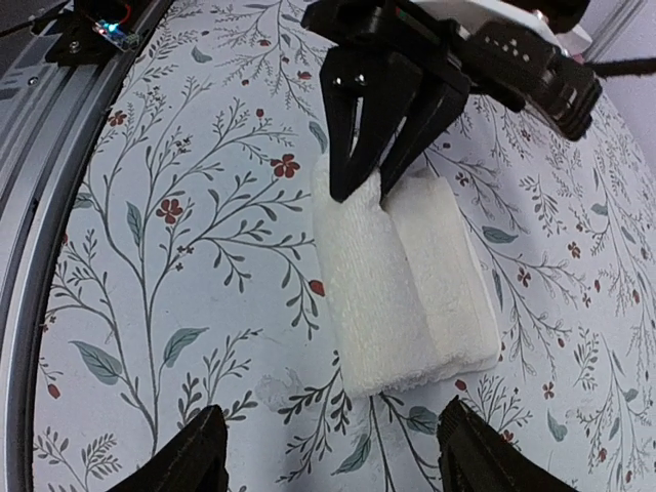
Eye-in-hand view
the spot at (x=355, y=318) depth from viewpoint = 16.3 cm
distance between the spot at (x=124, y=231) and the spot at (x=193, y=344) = 7.7 cm
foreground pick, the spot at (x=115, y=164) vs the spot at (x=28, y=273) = the spot at (x=28, y=273)
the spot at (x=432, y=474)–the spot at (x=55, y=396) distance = 20.2 cm
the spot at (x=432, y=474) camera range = 15.5 cm
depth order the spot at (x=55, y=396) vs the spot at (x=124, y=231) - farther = the spot at (x=124, y=231)
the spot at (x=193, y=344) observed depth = 16.0 cm
